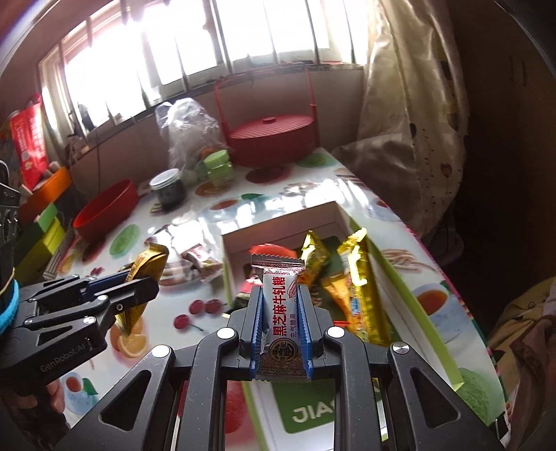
Of pixel (431,120) and pixel (271,408), which lies nearer to the camera? Pixel (271,408).
Which of pixel (276,337) and pixel (395,293) is the camera farther from? Pixel (395,293).
I'd like the distance from the camera to pixel (221,202). No need to be exact. 378 millimeters.
Camera distance of pixel (161,252)? No need to be exact. 145 millimeters.
Pixel (343,189) is how far from the camera? No need to be exact. 335 millimeters.
